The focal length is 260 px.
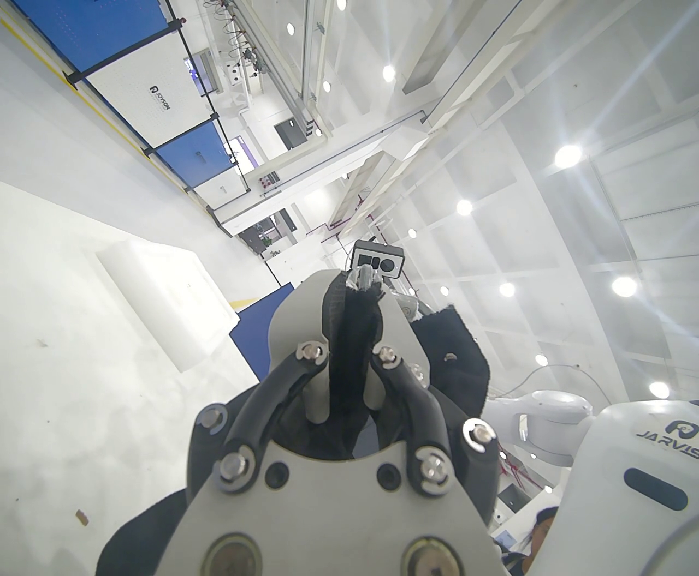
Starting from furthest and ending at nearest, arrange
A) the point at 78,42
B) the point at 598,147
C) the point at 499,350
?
the point at 499,350
the point at 598,147
the point at 78,42

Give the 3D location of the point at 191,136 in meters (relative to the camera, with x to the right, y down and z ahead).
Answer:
(-2.054, -2.262, 3.648)

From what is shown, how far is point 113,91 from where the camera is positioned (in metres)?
2.502

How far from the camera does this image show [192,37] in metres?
3.956

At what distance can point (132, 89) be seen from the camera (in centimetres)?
262.3

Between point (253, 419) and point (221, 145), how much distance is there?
5.042 m

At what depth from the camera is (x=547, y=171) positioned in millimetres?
2953

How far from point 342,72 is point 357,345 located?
6.057 m

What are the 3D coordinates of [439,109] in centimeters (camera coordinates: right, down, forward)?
(142.7, -247.4, 340.6)

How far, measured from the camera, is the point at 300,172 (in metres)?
4.842

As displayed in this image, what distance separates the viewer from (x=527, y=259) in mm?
3806

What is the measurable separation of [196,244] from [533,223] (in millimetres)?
4532

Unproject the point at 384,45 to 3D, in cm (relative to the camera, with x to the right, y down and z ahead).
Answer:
(73.1, -358.5, 356.6)

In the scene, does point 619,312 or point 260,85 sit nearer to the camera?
point 619,312

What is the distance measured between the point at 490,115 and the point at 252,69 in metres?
4.966

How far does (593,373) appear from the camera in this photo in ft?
12.152

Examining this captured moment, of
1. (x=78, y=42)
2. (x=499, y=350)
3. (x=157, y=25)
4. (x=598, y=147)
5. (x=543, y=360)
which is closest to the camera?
(x=78, y=42)

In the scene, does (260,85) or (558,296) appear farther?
(260,85)

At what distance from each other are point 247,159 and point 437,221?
4458mm

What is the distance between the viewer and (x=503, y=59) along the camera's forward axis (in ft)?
8.332

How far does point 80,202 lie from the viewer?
58.31 inches

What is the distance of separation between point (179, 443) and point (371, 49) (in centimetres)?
531.6

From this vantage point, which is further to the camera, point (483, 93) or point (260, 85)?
point (260, 85)
